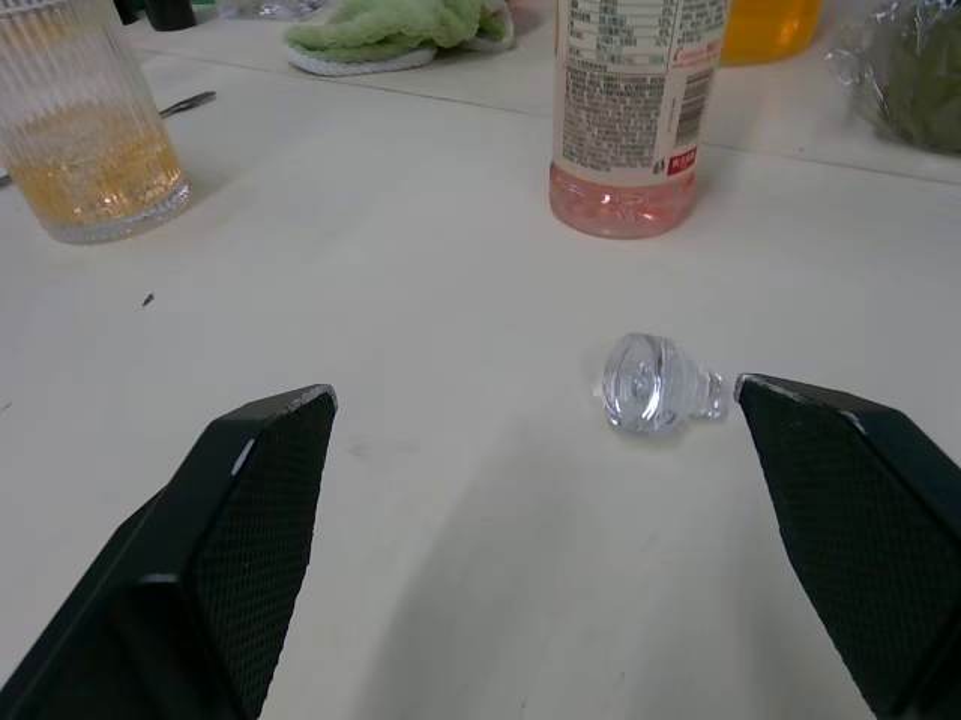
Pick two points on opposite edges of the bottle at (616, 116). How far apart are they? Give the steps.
Actual size: about 5.6 cm
Endpoints: (554, 113), (700, 120)
Apparent size = sqrt((700 - 554)^2 + (120 - 113)^2) = 146 px
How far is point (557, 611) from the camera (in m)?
0.132
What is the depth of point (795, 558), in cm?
8.7
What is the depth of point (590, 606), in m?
0.131
